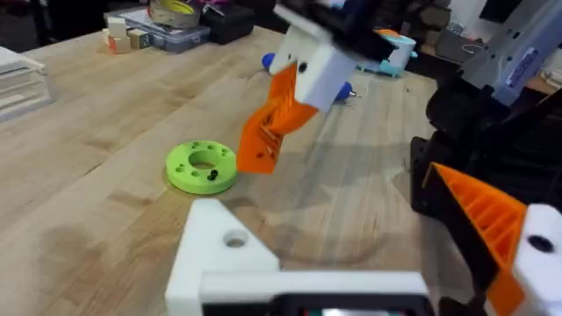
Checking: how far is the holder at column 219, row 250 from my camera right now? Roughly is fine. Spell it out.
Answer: five inches
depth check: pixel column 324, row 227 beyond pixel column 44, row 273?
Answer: yes
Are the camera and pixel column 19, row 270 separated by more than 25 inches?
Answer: no
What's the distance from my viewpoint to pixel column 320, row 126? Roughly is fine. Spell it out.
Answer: twenty-two inches
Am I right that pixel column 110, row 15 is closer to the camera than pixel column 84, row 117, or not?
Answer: no
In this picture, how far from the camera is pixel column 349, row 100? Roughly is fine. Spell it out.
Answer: twenty-six inches
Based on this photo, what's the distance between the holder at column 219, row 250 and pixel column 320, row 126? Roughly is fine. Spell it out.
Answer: eighteen inches
